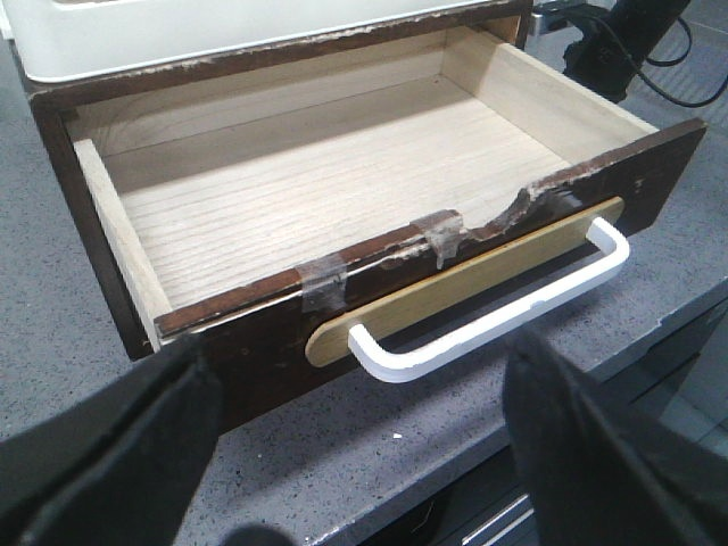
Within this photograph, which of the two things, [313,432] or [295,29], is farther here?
[313,432]

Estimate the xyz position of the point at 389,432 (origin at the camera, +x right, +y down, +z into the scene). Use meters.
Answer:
(0.016, 0.122, 0.369)

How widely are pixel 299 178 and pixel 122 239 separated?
0.497 feet

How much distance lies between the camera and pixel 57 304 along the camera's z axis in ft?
1.478

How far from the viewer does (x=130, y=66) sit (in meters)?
0.296

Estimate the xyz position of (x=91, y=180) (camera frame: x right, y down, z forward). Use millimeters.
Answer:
(-137, -34, 282)

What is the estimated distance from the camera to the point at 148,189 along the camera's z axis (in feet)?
1.202

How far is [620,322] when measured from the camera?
17.37 inches

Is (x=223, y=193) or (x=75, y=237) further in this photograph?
(x=75, y=237)

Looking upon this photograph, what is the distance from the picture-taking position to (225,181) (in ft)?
1.232

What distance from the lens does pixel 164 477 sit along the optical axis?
89 mm

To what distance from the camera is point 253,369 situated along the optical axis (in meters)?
0.230

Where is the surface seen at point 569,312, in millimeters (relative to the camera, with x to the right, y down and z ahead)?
(164, 52, 449)

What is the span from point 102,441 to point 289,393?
0.611 feet

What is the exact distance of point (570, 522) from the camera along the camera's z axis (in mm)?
88

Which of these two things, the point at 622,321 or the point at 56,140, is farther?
the point at 622,321

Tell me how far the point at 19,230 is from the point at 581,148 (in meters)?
0.491

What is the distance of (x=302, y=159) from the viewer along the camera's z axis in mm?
398

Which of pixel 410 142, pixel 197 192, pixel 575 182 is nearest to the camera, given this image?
pixel 575 182

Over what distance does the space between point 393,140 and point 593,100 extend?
140 millimetres

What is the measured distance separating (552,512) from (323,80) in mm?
393

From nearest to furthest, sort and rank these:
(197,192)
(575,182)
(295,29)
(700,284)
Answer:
1. (575,182)
2. (295,29)
3. (197,192)
4. (700,284)

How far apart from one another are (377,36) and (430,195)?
108mm
